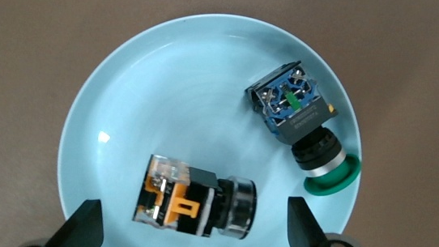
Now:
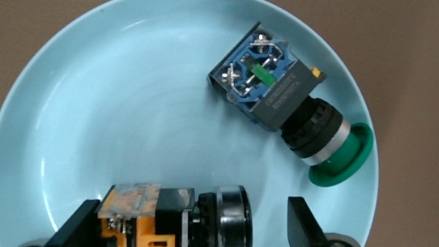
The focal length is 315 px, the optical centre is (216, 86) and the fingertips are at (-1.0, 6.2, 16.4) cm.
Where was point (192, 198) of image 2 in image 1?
[215, 180]
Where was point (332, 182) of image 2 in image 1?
[321, 193]
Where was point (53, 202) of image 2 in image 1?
[103, 156]
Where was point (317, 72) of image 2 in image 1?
[331, 108]
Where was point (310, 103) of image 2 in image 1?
[320, 130]
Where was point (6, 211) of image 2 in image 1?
[71, 158]
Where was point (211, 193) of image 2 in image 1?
[228, 180]
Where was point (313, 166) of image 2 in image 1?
[308, 177]
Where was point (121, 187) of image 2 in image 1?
[158, 157]
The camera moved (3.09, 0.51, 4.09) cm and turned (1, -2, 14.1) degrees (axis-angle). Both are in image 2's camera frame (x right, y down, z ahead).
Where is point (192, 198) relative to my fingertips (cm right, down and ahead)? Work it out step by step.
In image 1: (215, 180)
Lens distortion: small
Without the rotation = (215, 180) rotated by (-1, 2, -14.1) degrees = (250, 182)
Disparity in x = 250 - 192 = 58 px
Pixels from centre = 250 - 216 = 34 px
Depth = (focal length * move right - pixels from centre * move ahead) / disparity = (315 * 3.09 - 34 * 4.09) / 58 = (973.35 - 139.06) / 58 = 834.29 / 58 = 14.4 cm
Right of the camera = (x - centre x) * depth / focal length = (192 - 216) * 14.4 / 315 = -1.1 cm
Down from the camera = (y - centre y) * depth / focal length = (198 - 86) * 14.4 / 315 = 5.1 cm
Offset = (right, down, depth) - fingertips = (-1.1, 5.1, 14.4) - (-1.0, 6.2, 16.4) = (-0.1, -1.1, -2.0) cm
Between the fingers? maybe
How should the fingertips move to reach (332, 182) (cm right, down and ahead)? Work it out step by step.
In image 1: (321, 193)
Lens distortion: small
Without the rotation = (321, 193) rotated by (-1, 2, -14.1) degrees = (358, 170)
Disparity in x = 358 - 332 = 26 px
Pixels from centre = 358 - 216 = 142 px
Depth = (focal length * move right - pixels from centre * move ahead) / disparity = (315 * 3.09 - 142 * 4.09) / 26 = (973.35 - 580.78) / 26 = 392.57 / 26 = 15.1 cm
Right of the camera = (x - centre x) * depth / focal length = (332 - 216) * 15.1 / 315 = 5.6 cm
Down from the camera = (y - centre y) * depth / focal length = (182 - 86) * 15.1 / 315 = 4.6 cm
Offset = (right, down, depth) - fingertips = (5.6, 4.6, 15.1) - (-1.0, 6.2, 16.4) = (6.6, -1.6, -1.3) cm
Between the fingers? no
